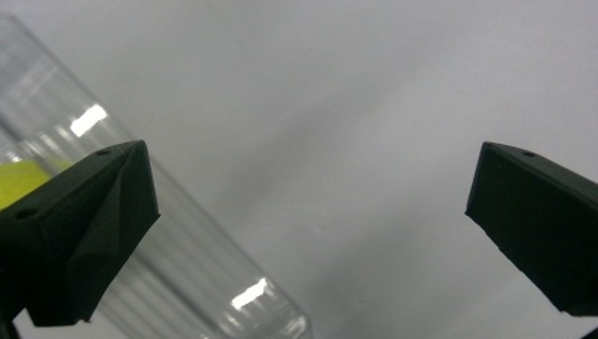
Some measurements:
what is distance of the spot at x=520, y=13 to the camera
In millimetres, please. 173
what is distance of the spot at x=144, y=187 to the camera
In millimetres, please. 85
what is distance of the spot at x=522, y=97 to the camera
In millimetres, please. 180
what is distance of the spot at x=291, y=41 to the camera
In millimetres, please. 173
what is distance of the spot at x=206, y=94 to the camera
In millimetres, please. 177
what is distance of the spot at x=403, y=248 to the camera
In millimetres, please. 194
